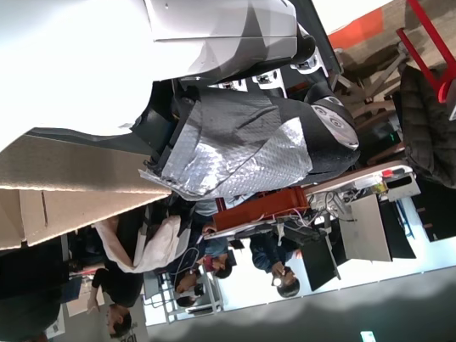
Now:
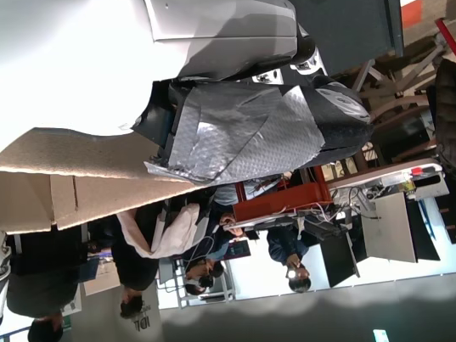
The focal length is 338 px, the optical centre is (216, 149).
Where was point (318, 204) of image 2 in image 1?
[296, 210]
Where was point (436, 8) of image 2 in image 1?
[396, 19]
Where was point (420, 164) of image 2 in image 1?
[390, 166]
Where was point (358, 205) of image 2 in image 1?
[336, 209]
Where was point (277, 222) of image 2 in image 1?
[256, 230]
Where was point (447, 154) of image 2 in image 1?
[414, 156]
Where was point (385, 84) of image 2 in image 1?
[355, 91]
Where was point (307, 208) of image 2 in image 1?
[286, 214]
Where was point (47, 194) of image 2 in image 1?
[16, 211]
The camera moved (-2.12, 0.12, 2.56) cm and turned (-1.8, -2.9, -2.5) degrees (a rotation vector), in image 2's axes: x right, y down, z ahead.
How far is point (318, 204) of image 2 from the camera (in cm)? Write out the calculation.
Same point in image 1: (296, 210)
Lens distortion: small
Corrected for the turn = (296, 210) rotated by (1.8, 2.9, 2.5) degrees = (311, 204)
Disparity in x = 311 - 318 = -7 px, too small to triangulate
Depth ≈ 128.4 cm
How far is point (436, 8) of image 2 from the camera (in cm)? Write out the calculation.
Same point in image 1: (396, 19)
Lens distortion: small
Corrected for the turn = (396, 19) rotated by (1.8, 2.9, 2.5) degrees = (427, 11)
Disparity in x = 427 - 436 = -9 px, too small to triangulate
Depth ≈ 128.5 cm
